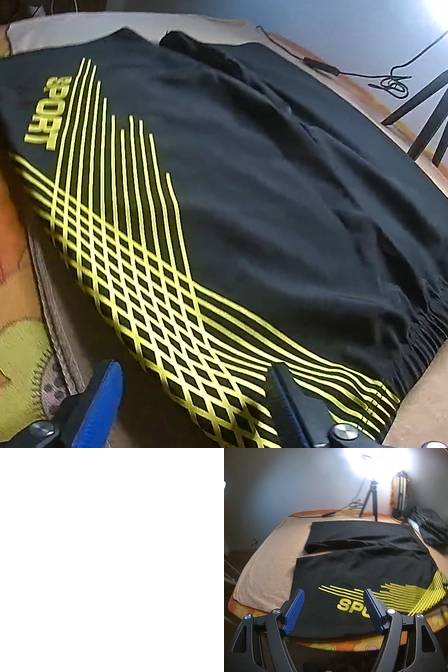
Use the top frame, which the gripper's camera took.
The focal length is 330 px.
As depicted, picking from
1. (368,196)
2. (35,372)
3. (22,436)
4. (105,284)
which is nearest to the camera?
(22,436)

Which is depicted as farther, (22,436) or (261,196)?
(261,196)

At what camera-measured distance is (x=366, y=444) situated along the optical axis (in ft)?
0.207

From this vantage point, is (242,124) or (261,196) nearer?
(261,196)

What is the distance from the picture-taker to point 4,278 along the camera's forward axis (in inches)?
5.25

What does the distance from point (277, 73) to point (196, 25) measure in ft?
0.781

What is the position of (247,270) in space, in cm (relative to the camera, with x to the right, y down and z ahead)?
(1.3, 2.5, 18.0)

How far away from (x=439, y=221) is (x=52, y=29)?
0.568m

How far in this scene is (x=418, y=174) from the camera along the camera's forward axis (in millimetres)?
362

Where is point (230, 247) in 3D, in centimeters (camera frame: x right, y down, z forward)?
(0.4, 1.3, 18.6)

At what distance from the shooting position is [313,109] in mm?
348

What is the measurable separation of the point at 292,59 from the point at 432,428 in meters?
0.599

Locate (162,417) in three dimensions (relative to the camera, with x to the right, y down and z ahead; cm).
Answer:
(-2.4, 7.9, 11.8)

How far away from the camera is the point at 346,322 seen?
0.587 feet

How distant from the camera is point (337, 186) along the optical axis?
0.851ft

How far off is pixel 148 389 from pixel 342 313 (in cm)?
11.7

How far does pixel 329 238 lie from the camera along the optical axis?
22.1cm

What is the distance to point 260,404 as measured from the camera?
12.5cm

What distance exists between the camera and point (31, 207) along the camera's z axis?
0.165m

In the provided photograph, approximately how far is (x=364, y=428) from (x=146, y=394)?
11.3 cm

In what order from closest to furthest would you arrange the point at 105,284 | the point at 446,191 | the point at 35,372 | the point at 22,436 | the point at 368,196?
the point at 22,436, the point at 35,372, the point at 105,284, the point at 368,196, the point at 446,191

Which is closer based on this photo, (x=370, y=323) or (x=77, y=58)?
(x=370, y=323)

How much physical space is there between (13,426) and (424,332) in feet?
0.810
